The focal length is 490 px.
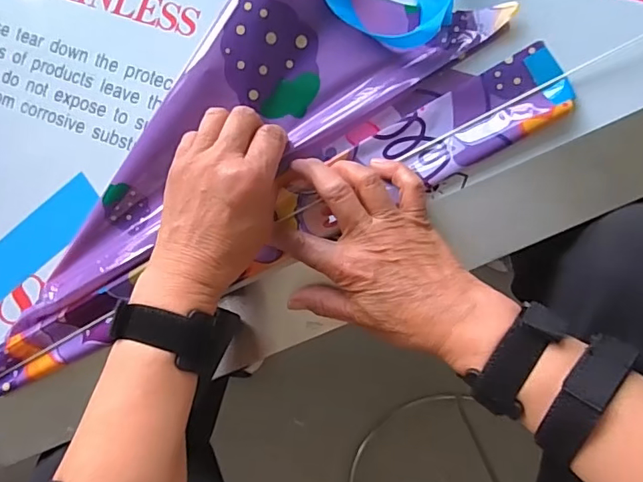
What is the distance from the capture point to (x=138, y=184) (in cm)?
37.6

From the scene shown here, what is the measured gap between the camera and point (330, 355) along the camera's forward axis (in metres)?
0.86

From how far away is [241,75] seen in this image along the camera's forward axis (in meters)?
0.36

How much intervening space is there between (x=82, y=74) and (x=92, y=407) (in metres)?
0.27

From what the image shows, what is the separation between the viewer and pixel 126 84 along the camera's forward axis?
38.9cm

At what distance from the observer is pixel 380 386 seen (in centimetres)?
85.2

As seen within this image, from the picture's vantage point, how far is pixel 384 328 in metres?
0.33

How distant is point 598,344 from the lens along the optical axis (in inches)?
11.01

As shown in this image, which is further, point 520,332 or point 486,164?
point 486,164

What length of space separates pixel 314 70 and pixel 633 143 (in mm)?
391

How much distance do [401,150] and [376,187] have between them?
47 mm

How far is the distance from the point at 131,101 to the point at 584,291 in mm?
364

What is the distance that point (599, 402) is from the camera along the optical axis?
0.26m

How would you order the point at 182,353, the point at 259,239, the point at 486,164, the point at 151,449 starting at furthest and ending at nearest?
the point at 486,164 > the point at 259,239 > the point at 182,353 > the point at 151,449

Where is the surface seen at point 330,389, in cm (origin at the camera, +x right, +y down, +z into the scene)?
(1.3, 25.7, 86.7)

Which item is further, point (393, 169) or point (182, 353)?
point (393, 169)

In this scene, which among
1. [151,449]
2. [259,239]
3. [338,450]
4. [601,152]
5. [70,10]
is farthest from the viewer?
[338,450]

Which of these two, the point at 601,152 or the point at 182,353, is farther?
the point at 601,152

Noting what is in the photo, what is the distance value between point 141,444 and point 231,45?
0.27 m

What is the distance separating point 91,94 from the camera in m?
0.39

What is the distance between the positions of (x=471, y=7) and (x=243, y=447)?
749 mm

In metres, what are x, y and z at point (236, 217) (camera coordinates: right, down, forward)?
(-0.053, -0.015, 0.300)

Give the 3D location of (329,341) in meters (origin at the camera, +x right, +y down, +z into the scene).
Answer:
(0.012, 0.174, 0.866)
